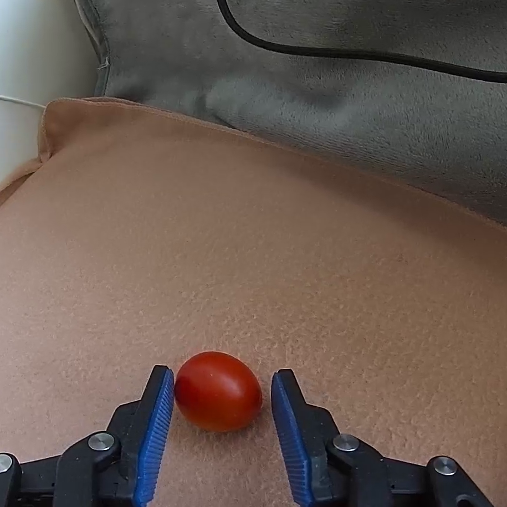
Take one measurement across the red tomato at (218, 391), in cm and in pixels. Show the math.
Actual size: about 3.0 cm
Endpoints: (218, 351), (218, 433)
Size in the image = 433 - 351 = 82 px
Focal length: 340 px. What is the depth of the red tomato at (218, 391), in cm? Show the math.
Distance = focal length * actual size / size in the image = 340 * 3.0 / 82 = 12.4 cm
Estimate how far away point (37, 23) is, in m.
0.20
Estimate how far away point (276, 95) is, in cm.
17.8
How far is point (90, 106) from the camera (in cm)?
24.0
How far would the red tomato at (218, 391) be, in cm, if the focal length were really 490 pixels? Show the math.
Distance = focal length * actual size / size in the image = 490 * 3.0 / 82 = 17.9 cm
